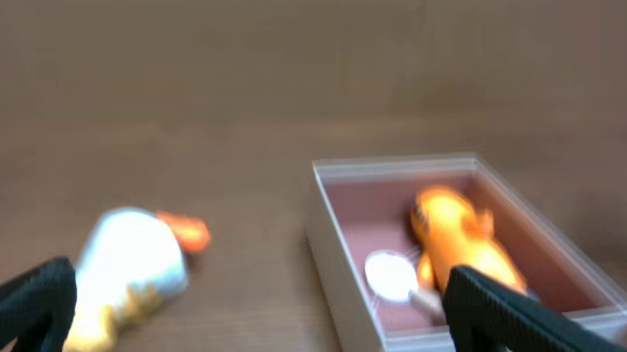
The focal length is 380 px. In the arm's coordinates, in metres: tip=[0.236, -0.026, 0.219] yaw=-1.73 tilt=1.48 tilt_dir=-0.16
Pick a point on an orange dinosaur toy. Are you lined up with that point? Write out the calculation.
Orange dinosaur toy: at (454, 230)
Going straight down, the gripper lands: below the picture
Offset right in the picture ≈ 0.197 m
Offset up in the picture ≈ 0.210 m
Picture right, in the arm's axes = (cos(yaw), sin(yaw)) = (cos(-1.73), sin(-1.73)) = (-0.159, -0.987)
Picture up, in the arm's axes = (-sin(yaw), cos(yaw)) = (0.987, -0.159)
Move = offset right × picture right + offset up × picture up = 0.197 × (-0.159, -0.987) + 0.210 × (0.987, -0.159) = (0.176, -0.228) m
Goal = tip + move = (0.236, -0.026) + (0.176, -0.228) = (0.412, -0.254) m
Distance to move = √(0.176² + (-0.228)²) = 0.288 m
Lined up (within 0.02 m)? 0.288 ≥ 0.02, so no
